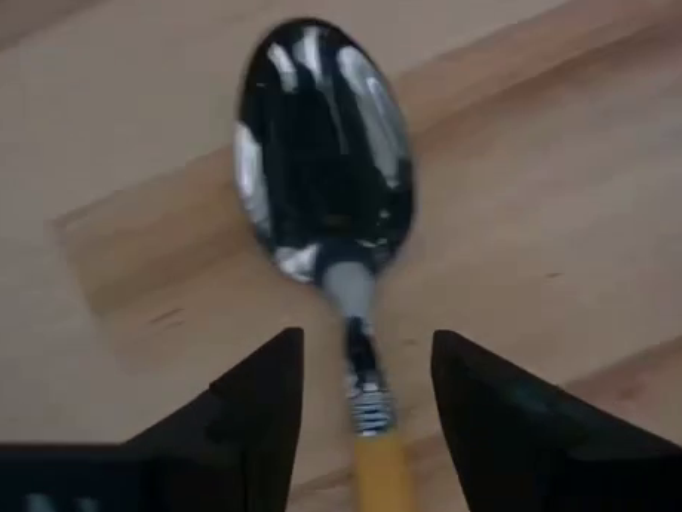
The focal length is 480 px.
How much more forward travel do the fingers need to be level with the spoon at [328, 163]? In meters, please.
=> 0.010 m.
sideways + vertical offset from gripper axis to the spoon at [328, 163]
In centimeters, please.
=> Left by 1.1 cm / up by 4.2 cm.
